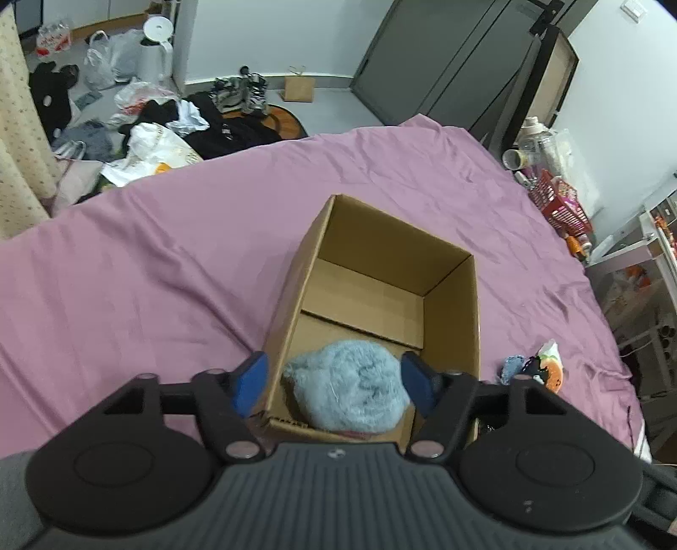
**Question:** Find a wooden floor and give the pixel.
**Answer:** I can't tell, because I don't see any wooden floor.

**Question:** The spot at (257,116) and the red basket located at (558,203): distance (cm)?
**Answer:** About 106.2 cm

**Question:** What distance is the spot at (413,308) from the camera at (cm)?
**Answer:** About 34.9 cm

**Question:** At which pixel can you see an open brown cardboard box, and how far away, in cm?
**Answer:** (449,271), 31.8 cm

**Question:** Would you say the spot at (167,200) is behind the spot at (381,534), depth-wise, from the camera's view? Yes or no?
**Answer:** Yes

